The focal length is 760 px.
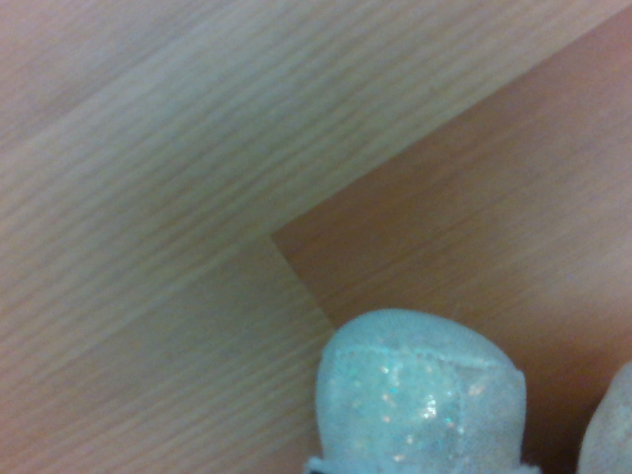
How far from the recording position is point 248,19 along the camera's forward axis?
0.344 feet

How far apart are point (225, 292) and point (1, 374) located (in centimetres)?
3.7

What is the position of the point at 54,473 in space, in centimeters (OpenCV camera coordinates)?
(-4.1, 3.7, 12.0)

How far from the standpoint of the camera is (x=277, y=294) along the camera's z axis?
0.114 metres

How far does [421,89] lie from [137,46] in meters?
0.041

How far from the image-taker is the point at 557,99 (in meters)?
0.108

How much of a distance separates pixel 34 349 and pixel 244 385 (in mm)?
32

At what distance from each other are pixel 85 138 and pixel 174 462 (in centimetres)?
5.2

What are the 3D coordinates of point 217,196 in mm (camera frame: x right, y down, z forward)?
(-15, -6, 111)

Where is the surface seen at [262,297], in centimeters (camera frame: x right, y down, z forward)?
(-0.8, 0.9, 11.4)

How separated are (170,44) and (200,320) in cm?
4.1

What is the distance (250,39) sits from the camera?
0.106 m

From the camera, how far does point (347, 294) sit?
4.44 inches

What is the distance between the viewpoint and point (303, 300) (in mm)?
114

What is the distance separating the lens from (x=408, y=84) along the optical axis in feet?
0.353

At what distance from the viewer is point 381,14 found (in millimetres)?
106

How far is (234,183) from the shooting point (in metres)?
0.111
